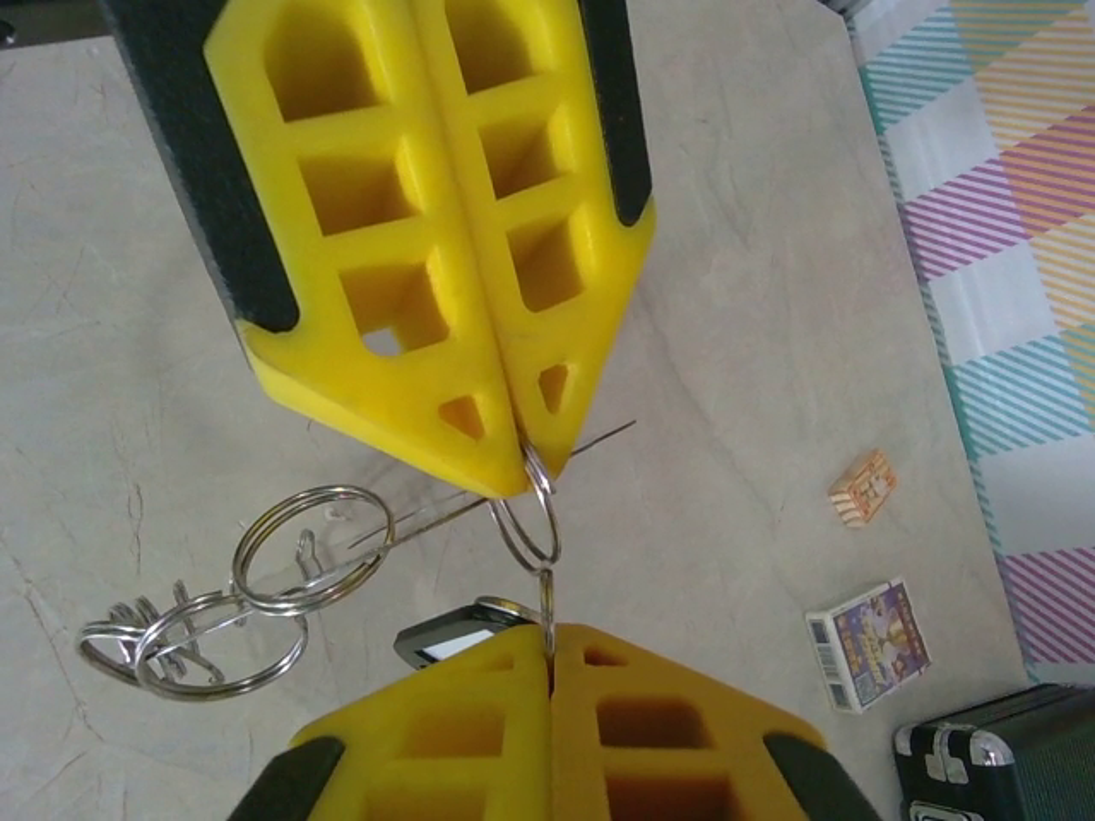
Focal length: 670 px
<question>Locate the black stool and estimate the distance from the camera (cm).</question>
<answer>This photo doesn't show any black stool.</answer>
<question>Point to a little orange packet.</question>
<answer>column 864, row 488</answer>
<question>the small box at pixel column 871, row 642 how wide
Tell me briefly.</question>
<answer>5.8 cm</answer>
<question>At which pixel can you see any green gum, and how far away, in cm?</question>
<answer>I'd need a view that shows the green gum, and this one doesn't.</answer>
